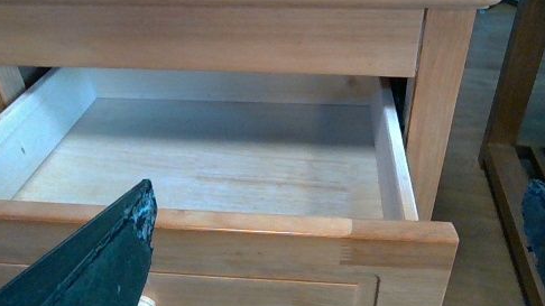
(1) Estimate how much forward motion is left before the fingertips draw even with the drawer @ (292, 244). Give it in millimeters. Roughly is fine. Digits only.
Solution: 91
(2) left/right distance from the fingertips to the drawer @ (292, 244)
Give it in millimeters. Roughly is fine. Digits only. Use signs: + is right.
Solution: -10
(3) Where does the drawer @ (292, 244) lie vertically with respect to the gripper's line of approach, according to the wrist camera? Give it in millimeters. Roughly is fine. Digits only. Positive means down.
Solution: 123
